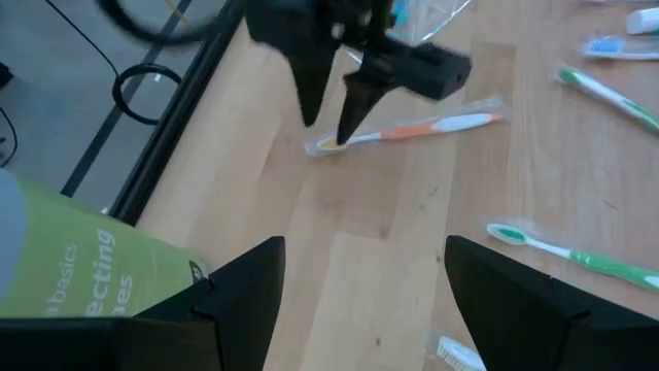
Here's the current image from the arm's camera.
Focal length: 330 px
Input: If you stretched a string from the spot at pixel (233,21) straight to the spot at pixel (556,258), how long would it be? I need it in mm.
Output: Roughly 448 mm
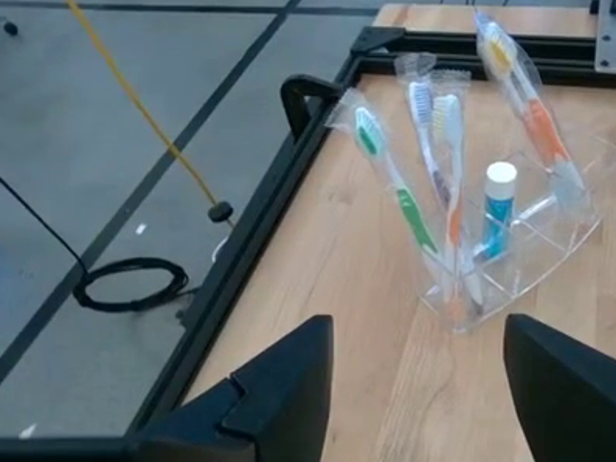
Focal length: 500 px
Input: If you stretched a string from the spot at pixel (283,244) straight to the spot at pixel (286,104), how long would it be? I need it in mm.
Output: Roughly 233 mm
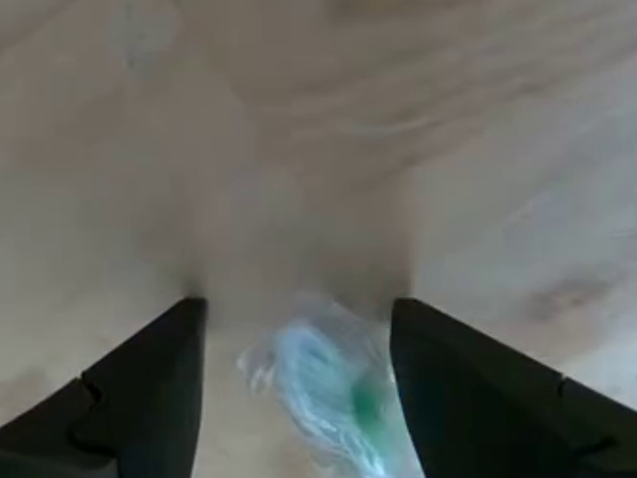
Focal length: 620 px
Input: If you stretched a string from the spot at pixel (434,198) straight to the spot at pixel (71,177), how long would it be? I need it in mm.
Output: Roughly 54 mm
